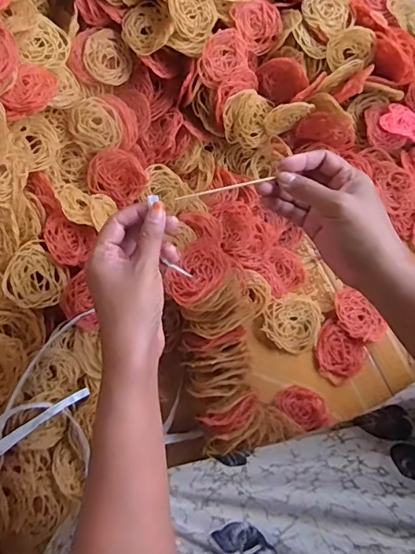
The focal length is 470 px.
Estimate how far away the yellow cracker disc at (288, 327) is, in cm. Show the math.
Endpoints: (260, 318), (324, 318)
Actual size ≈ 7.0 cm
Apparent size = 324 - 260 = 64 px
Depth = focal length * actual size / apparent size = 470 * 7.0 / 64 = 51.4 cm
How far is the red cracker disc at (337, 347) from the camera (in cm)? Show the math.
Endpoints: (319, 332), (361, 369)
Actual size ≈ 6.1 cm
Apparent size = sqrt((361 - 319)^2 + (369 - 332)^2) = 56 px
Depth = focal length * actual size / apparent size = 470 * 6.1 / 56 = 51.2 cm
